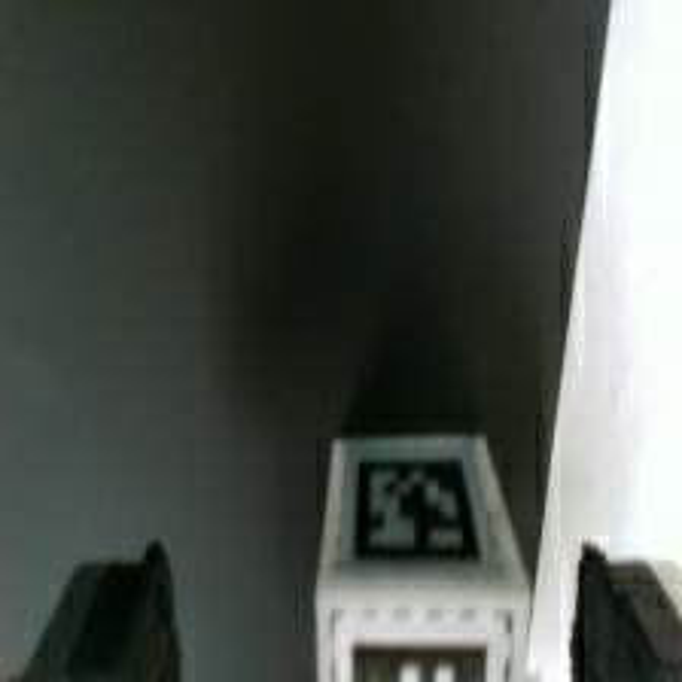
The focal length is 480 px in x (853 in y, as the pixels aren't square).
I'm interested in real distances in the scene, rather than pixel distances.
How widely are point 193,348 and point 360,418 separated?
36 mm

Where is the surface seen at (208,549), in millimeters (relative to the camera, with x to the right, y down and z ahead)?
(-31, 27, 107)

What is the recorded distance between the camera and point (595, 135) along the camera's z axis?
3.50 inches

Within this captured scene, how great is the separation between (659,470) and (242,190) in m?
0.089

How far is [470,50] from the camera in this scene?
8.8 cm

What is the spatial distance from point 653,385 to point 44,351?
0.409 feet

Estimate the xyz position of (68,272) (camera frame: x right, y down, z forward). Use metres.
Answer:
(-0.057, -0.007, 0.100)

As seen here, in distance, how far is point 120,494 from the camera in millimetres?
106

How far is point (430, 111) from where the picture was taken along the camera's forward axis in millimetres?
90

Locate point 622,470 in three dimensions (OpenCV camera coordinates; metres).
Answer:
(0.056, 0.015, 0.098)

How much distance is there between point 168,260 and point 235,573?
4.1 cm

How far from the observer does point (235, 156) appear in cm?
9.4

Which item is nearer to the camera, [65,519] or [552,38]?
[552,38]

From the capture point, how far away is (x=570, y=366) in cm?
9.5

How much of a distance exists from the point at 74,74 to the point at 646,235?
11.1 cm

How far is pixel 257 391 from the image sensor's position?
0.331 feet

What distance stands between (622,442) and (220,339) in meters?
0.082

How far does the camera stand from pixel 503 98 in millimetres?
89

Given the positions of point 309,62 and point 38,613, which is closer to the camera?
point 309,62

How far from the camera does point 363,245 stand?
0.095 meters
